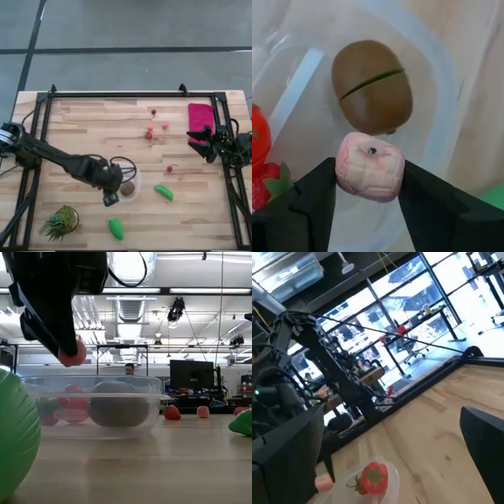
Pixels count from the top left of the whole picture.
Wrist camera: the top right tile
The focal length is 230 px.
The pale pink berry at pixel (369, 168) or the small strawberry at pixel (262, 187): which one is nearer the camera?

The pale pink berry

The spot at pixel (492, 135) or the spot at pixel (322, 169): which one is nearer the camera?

The spot at pixel (322, 169)

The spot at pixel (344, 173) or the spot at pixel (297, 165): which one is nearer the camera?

The spot at pixel (344, 173)

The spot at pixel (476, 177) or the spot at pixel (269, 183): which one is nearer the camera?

The spot at pixel (269, 183)

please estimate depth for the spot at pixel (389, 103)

0.163 metres

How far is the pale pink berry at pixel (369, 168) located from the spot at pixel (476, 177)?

0.203 metres

